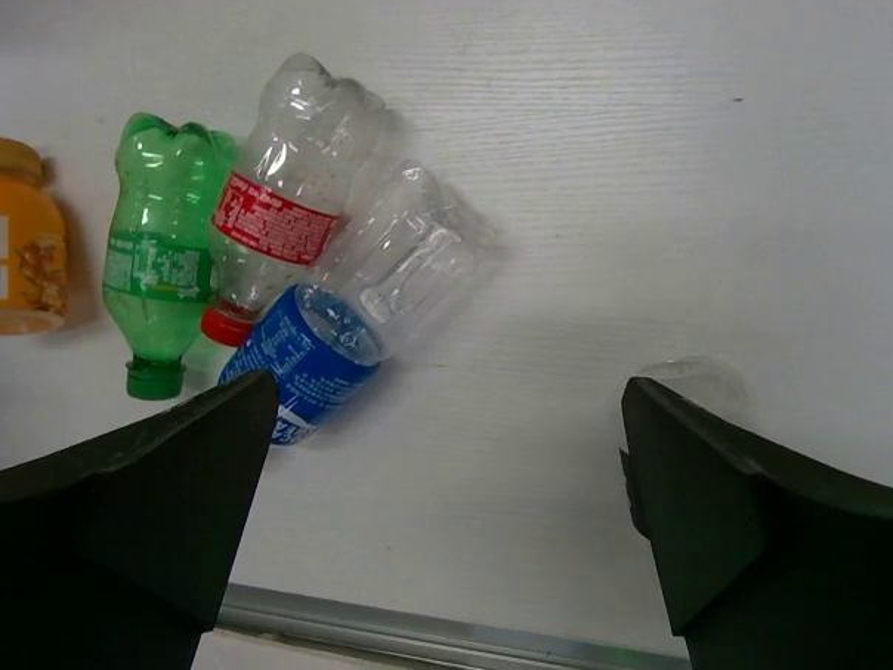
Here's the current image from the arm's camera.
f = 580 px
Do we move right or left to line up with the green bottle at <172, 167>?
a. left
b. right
a
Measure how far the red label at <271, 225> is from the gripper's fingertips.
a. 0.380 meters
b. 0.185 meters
b
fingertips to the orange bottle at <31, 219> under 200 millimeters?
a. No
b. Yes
a
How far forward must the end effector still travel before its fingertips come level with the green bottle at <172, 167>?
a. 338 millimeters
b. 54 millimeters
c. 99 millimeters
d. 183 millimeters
d
